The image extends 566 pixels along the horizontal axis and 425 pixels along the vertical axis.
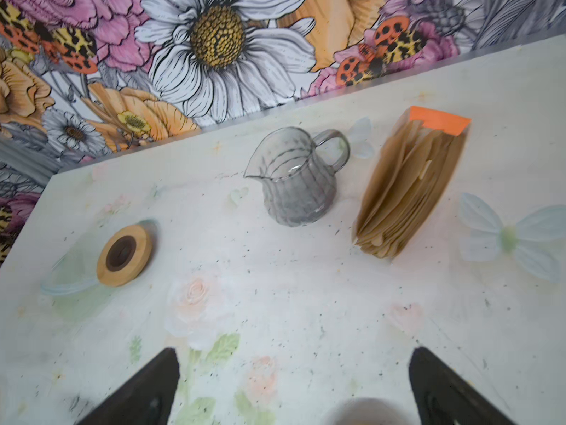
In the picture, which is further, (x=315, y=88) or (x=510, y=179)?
(x=315, y=88)

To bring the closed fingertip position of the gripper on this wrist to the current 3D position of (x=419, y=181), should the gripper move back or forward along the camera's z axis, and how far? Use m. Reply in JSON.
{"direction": "forward", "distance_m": 0.135}

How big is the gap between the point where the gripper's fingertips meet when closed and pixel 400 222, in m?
0.20

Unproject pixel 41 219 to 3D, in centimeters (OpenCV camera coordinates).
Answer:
(-57.4, 1.6, 59.6)

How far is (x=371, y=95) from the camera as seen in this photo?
416 millimetres

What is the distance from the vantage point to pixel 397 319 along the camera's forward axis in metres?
0.25

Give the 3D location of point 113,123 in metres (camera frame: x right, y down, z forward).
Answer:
(-0.393, -0.192, 0.583)

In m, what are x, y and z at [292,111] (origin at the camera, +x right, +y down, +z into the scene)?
(0.018, -0.180, 0.469)

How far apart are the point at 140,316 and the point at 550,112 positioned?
2.071 feet

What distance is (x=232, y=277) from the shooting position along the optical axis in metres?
0.34

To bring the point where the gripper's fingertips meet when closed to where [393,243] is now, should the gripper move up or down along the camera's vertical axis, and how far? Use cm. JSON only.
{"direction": "up", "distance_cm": 2.4}

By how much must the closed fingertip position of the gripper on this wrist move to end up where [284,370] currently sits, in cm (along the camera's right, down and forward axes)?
(-0.1, 11.5, 17.4)

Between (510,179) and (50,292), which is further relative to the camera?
(50,292)

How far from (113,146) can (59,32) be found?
253mm

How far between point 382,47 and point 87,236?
65.6cm

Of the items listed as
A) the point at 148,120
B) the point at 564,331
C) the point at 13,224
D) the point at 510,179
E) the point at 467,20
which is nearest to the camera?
the point at 564,331

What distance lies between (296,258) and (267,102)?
340 millimetres

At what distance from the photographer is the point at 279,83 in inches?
18.89

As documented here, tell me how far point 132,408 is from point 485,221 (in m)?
0.34

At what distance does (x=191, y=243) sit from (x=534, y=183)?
0.47m

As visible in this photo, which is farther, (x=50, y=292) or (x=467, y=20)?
(x=50, y=292)

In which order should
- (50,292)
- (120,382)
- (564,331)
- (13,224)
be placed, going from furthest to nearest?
(13,224)
(50,292)
(120,382)
(564,331)

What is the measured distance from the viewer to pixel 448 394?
0.07m

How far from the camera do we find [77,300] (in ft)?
1.42

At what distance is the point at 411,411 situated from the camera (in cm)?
21.1

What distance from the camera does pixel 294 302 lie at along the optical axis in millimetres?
297

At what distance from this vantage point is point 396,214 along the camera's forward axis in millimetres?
241
